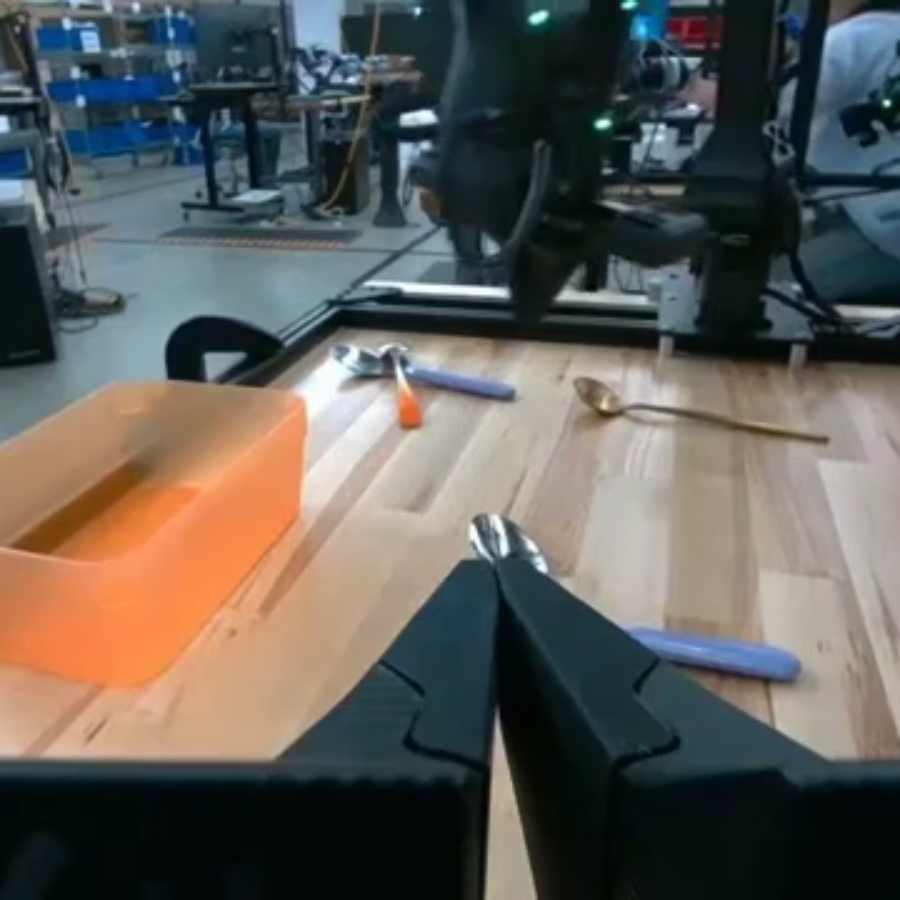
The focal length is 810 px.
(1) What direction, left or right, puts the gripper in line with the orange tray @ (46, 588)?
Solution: left
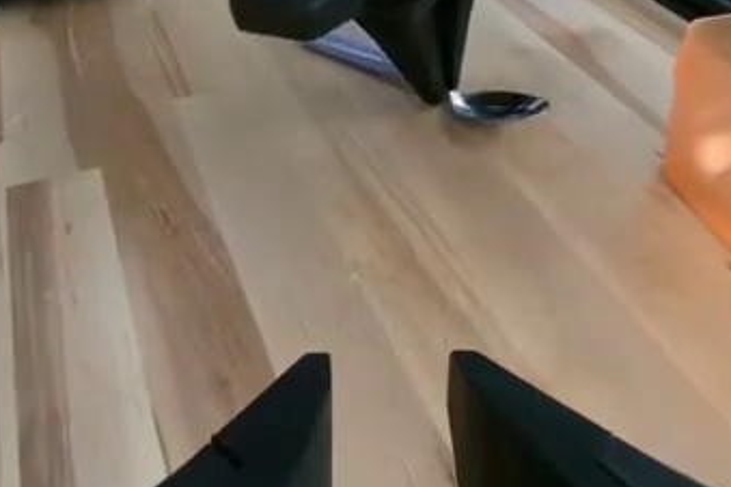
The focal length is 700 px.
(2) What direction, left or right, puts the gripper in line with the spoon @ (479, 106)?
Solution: right
